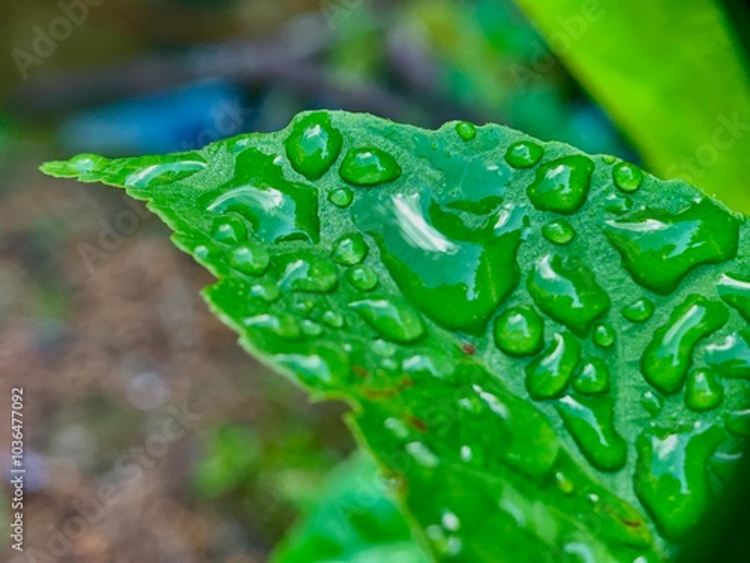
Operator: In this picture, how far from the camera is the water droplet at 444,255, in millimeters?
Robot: Roughly 85 millimeters from the viewpoint.
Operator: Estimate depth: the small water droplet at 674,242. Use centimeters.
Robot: Roughly 8.6 centimeters from the viewpoint.
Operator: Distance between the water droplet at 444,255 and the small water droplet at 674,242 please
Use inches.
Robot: roughly 0.6 inches
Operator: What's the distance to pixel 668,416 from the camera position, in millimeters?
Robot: Looks like 82 millimeters.
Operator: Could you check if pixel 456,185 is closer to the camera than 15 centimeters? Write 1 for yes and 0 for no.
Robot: 1
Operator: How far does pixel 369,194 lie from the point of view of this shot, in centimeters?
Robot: About 8.6 centimeters from the camera.
